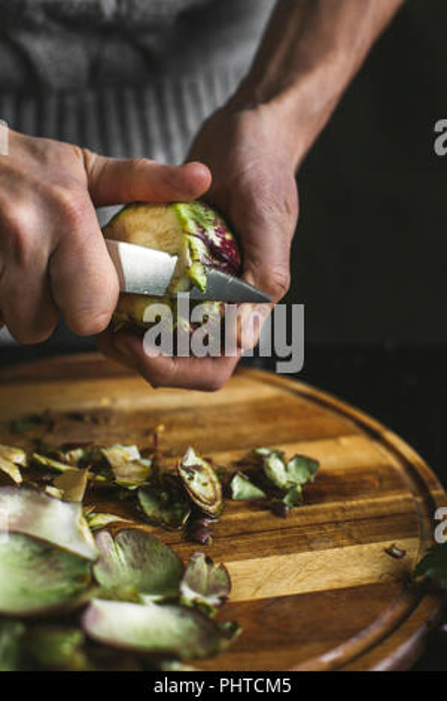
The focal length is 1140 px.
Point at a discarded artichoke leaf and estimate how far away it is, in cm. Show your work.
Location: (155, 628)
Endpoints: (82, 618), (233, 639)
Apparent span = sqrt((233 - 82)^2 + (639 - 618)^2) = 152 px
Real span: about 6.0 cm
Depth = focal length * real span / apparent span = 1140 * 6.0 / 152 = 45.0 cm
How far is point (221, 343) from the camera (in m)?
0.564
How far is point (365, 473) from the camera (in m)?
0.582
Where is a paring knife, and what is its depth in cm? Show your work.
Location: (161, 273)
Endpoints: (112, 260), (270, 300)
Apparent span = sqrt((270 - 112)^2 + (300 - 260)^2) = 163 px
Real span: about 7.4 cm
Depth = focal length * real span / apparent span = 1140 * 7.4 / 163 = 51.8 cm
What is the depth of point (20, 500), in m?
0.502
